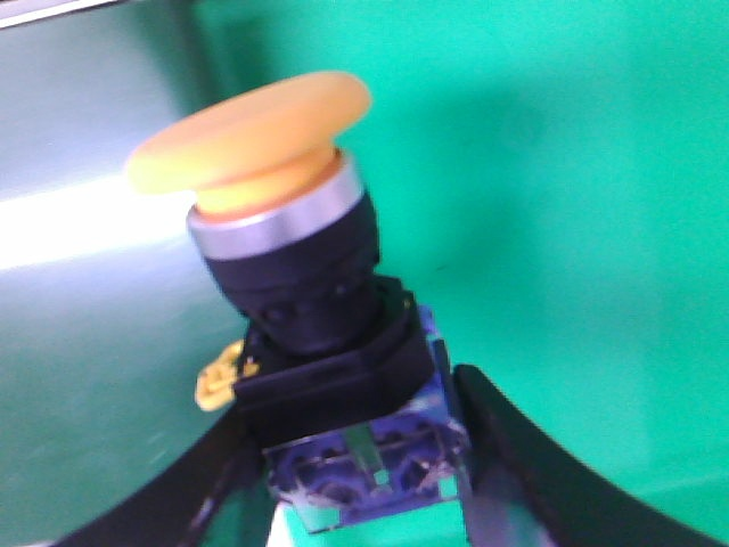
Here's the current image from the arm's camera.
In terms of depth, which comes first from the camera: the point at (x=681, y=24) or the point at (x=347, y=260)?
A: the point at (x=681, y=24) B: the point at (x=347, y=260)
B
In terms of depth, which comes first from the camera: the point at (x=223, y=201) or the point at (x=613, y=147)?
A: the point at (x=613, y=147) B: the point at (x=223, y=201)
B
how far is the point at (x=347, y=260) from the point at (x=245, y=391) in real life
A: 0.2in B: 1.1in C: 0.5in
B
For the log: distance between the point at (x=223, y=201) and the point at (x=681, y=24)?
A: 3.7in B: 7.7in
B
